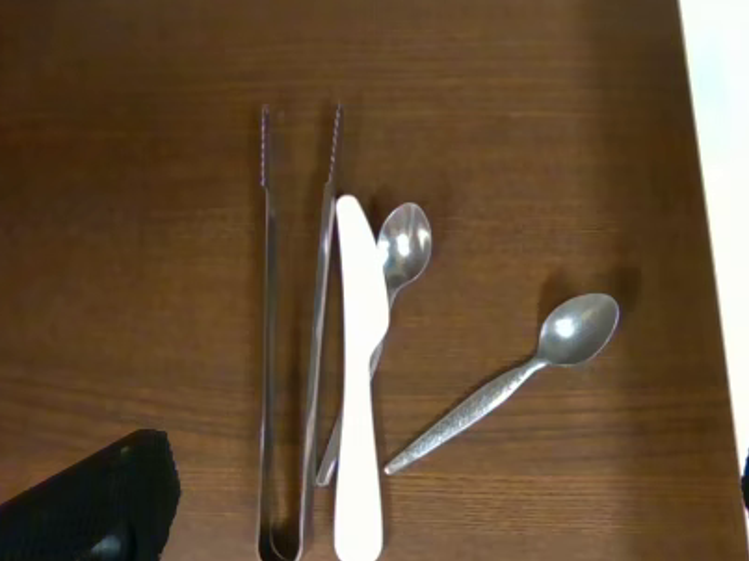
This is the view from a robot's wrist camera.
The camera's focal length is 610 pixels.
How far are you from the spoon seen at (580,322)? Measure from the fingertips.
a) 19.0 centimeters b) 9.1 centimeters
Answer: a
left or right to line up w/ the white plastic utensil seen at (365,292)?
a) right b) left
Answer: b
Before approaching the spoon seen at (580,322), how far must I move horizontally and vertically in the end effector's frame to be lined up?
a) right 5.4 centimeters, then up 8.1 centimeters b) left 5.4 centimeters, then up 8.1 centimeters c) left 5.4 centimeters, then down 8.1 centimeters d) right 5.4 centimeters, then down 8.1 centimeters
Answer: d
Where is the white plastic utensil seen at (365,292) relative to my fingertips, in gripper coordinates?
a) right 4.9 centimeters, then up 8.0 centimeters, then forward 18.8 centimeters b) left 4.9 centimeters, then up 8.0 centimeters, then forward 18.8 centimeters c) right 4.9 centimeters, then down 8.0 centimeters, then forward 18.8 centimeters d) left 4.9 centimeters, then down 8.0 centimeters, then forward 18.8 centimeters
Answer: d
